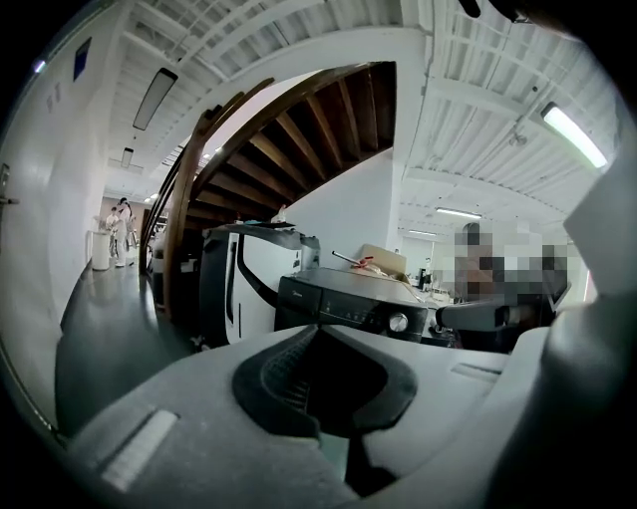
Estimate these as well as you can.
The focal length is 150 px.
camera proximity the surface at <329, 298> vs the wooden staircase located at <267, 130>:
The surface at <329, 298>.
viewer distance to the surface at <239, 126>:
110.0 centimeters.
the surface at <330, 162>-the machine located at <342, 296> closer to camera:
The machine located at <342, 296>.
